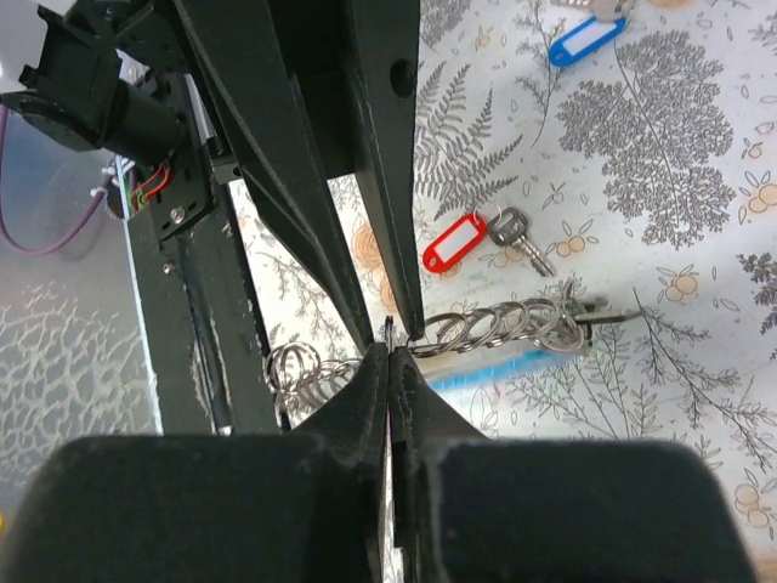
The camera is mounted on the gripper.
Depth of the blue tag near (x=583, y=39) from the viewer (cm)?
29.4

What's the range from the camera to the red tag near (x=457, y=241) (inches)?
12.2

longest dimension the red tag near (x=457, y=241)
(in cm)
4.9

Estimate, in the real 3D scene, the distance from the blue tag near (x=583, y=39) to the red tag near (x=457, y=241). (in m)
0.147

